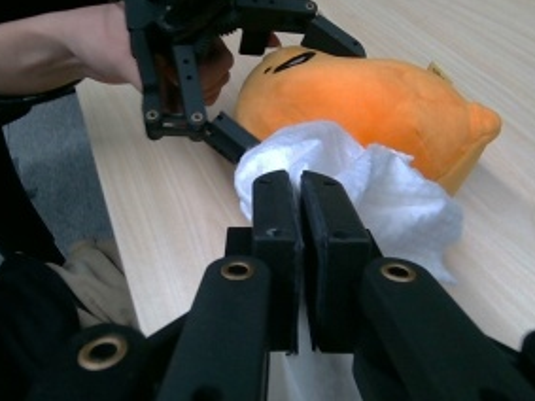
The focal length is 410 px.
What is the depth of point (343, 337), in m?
0.077
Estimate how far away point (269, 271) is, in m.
0.069
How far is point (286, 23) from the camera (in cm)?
24.6
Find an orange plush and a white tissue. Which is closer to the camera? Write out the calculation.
Orange plush: pixel (394, 103), depth ≈ 19.1 cm
White tissue: pixel (411, 214), depth ≈ 12.4 cm
Comparison: 12.4 < 19.1
Closer: white tissue
